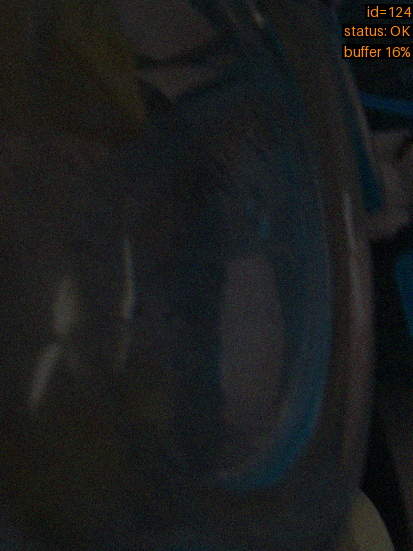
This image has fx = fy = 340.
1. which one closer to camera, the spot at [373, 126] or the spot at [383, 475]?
The spot at [383, 475].
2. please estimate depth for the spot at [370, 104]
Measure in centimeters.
48.5 cm.
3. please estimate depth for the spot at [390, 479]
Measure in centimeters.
36.2 cm.
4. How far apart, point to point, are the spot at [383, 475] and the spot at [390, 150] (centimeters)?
34.9 cm.
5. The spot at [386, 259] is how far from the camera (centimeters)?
42.1 cm.
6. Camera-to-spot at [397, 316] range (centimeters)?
39.8 cm.
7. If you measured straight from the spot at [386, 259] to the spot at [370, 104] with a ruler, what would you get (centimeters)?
23.8 cm.
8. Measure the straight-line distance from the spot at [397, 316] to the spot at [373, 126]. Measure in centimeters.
27.1 cm.
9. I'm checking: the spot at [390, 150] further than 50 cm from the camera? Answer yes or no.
No.
